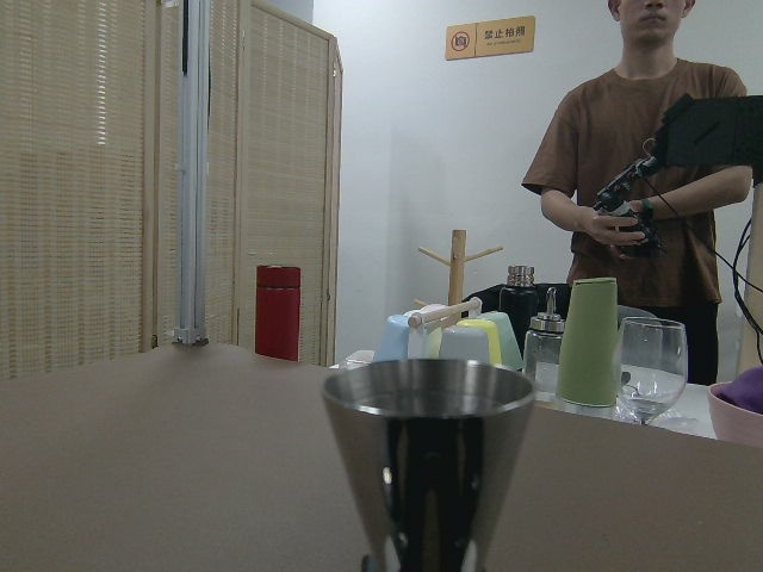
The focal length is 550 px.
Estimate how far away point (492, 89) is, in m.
2.490
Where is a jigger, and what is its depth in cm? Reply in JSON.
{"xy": [430, 429], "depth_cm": 17.3}
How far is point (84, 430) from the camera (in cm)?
46.6
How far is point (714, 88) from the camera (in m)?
1.378
